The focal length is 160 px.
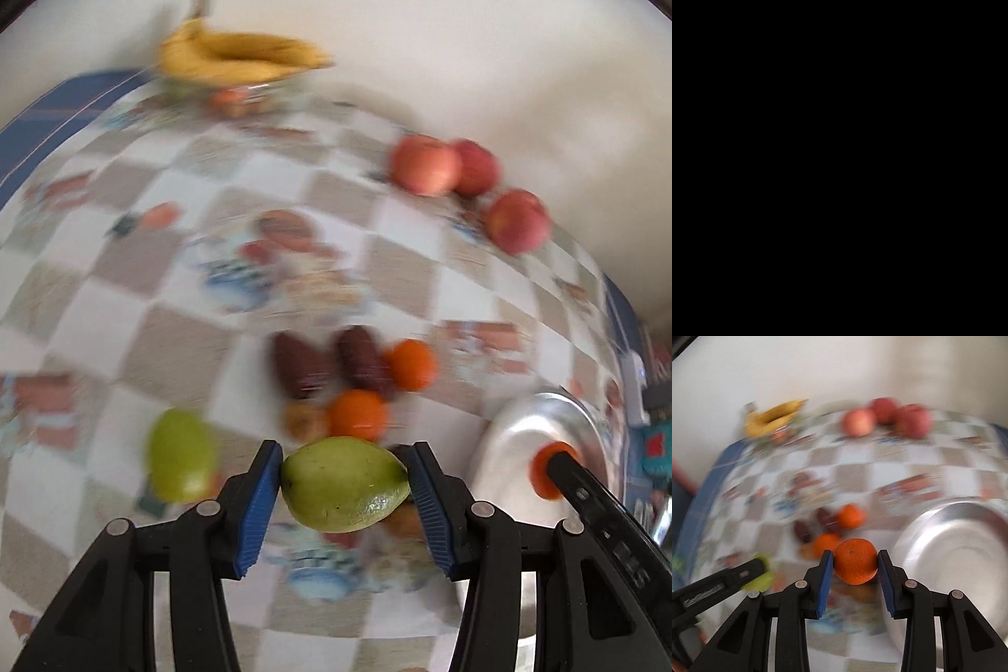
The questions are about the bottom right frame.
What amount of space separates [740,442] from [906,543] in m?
0.699

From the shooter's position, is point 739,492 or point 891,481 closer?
point 891,481

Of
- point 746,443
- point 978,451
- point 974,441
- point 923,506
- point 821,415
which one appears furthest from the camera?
point 746,443

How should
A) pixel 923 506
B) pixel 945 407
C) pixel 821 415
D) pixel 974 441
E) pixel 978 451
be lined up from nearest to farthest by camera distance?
1. pixel 923 506
2. pixel 978 451
3. pixel 974 441
4. pixel 945 407
5. pixel 821 415

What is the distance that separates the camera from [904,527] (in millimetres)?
196

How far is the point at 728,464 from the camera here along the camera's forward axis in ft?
1.518

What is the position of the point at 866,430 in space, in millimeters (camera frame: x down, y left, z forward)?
(-154, -53, 302)

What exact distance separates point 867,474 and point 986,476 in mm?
219

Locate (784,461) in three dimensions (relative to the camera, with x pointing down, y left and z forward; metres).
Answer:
(-0.096, 0.126, 0.337)

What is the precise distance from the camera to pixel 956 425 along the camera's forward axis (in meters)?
0.280

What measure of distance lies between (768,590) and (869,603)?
5.73 inches

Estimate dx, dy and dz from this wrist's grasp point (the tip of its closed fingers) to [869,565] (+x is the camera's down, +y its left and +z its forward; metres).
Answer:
(0.002, -0.009, -0.016)

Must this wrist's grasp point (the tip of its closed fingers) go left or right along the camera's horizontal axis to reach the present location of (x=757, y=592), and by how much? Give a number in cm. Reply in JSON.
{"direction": "left", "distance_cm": 5.5}

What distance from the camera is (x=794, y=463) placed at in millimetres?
322

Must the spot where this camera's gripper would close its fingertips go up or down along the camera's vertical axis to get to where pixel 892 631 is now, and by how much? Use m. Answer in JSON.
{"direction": "down", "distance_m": 0.078}

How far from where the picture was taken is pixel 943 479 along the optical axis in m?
0.210

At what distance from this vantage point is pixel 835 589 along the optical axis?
0.176 m

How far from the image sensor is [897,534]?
194 mm

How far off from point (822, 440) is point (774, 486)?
0.151m

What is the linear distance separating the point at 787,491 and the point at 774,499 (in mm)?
30

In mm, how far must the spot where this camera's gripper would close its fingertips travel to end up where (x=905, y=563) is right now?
72

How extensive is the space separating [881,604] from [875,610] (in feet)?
0.033

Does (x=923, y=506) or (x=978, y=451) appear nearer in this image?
(x=923, y=506)

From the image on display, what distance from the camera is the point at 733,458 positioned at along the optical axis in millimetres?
473

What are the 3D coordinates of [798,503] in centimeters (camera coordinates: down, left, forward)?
(-0.2, 7.0, 26.4)

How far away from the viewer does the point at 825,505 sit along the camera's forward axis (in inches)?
9.74

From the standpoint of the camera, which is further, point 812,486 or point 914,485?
point 812,486
